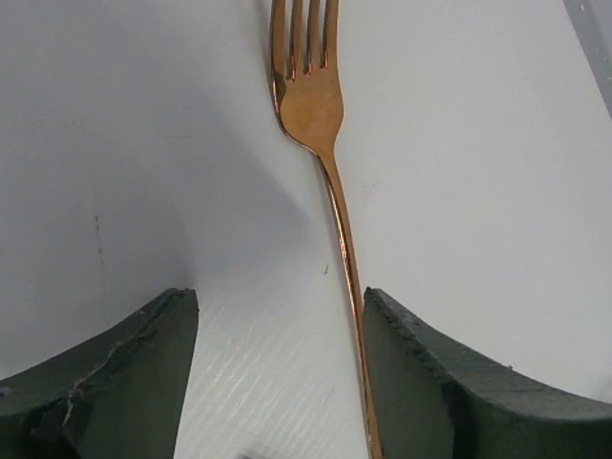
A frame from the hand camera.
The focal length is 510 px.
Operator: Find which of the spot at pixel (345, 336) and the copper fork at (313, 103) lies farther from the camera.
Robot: The spot at pixel (345, 336).
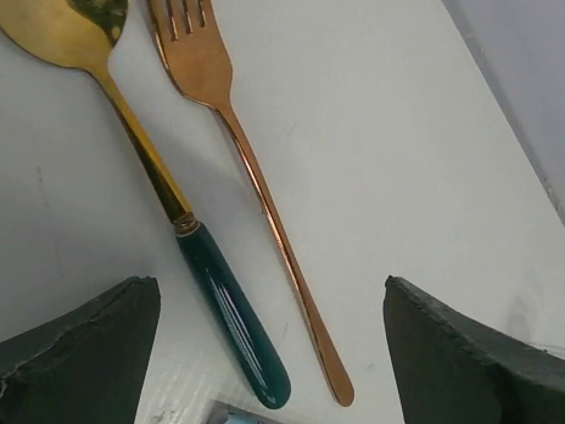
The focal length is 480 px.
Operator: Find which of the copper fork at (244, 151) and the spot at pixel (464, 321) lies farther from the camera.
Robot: The copper fork at (244, 151).
